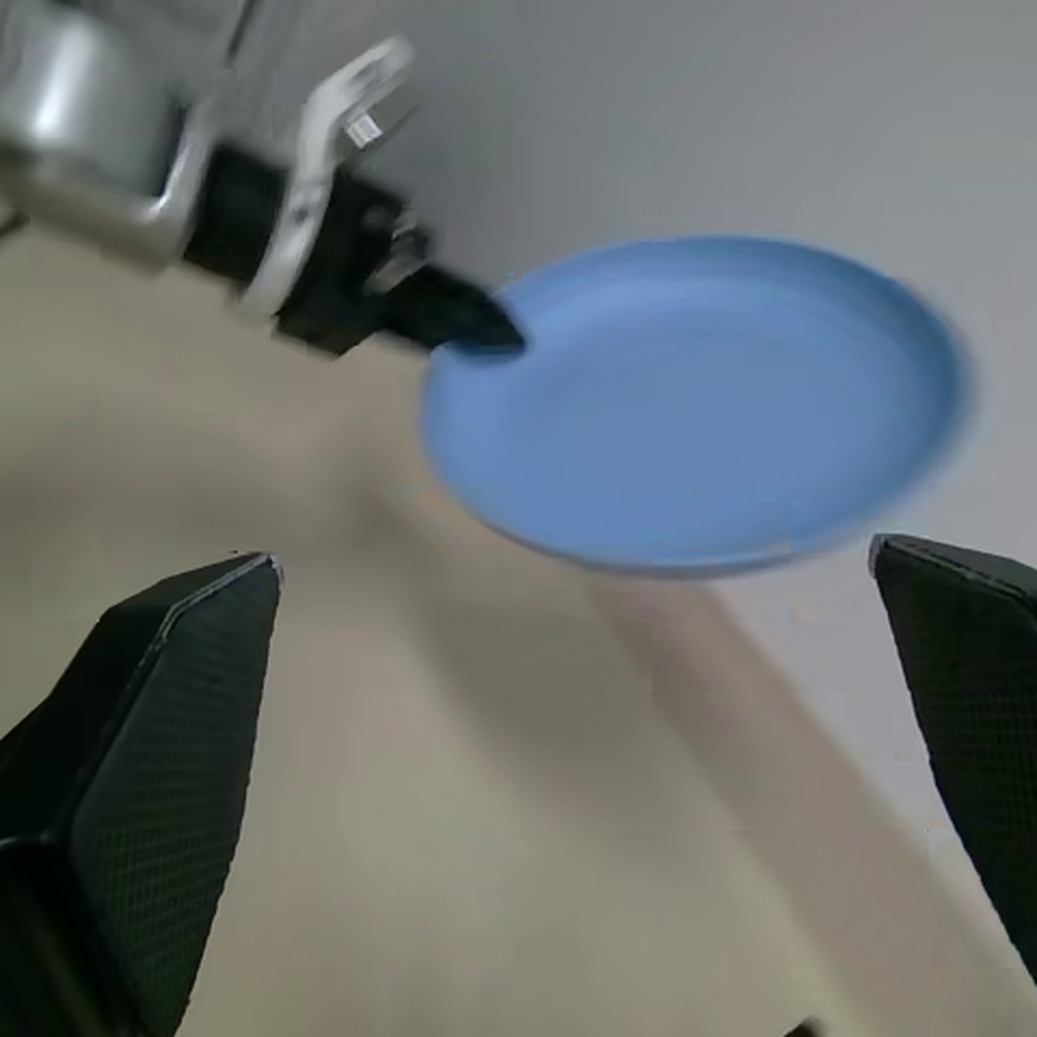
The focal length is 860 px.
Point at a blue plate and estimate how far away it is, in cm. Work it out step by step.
Pixel: (718, 400)
Opposite edges: (424, 407), (964, 407)
Span in pixels = 964 - 424 = 540 px
Physical span ≈ 21.1 cm
Distance from the camera = focal length * physical span / span in pixels = 860 * 21.1 / 540 = 33.6 cm
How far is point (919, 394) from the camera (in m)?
0.315
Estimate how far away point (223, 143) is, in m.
0.320
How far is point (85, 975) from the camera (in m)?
0.062
